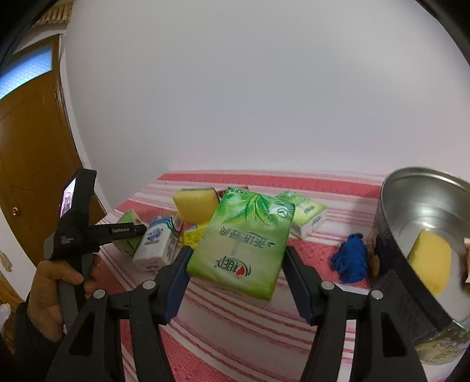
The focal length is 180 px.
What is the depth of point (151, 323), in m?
0.049
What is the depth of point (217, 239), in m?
0.106
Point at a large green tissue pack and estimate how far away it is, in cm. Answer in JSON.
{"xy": [244, 235], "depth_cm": 10.7}
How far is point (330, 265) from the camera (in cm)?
17.7
